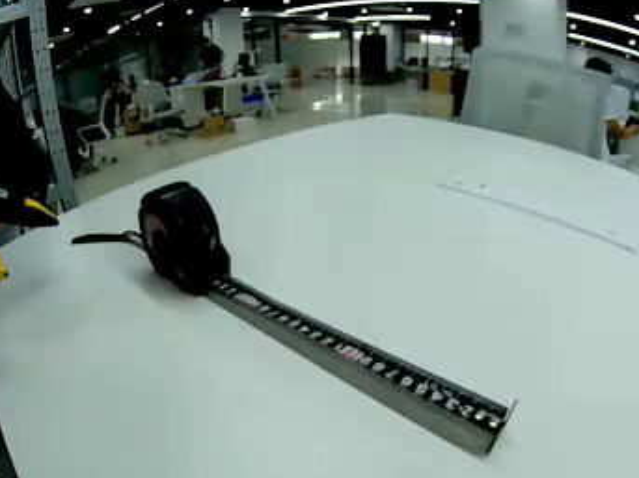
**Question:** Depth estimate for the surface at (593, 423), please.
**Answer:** ~16.8 cm

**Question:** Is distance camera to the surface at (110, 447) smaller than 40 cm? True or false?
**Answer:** true

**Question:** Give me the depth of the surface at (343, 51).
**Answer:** ~565.0 cm

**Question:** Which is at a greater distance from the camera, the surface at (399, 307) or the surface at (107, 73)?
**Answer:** the surface at (107, 73)

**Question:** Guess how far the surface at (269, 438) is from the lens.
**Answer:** ~18.4 cm

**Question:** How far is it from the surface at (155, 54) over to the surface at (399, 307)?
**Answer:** ~621.2 cm

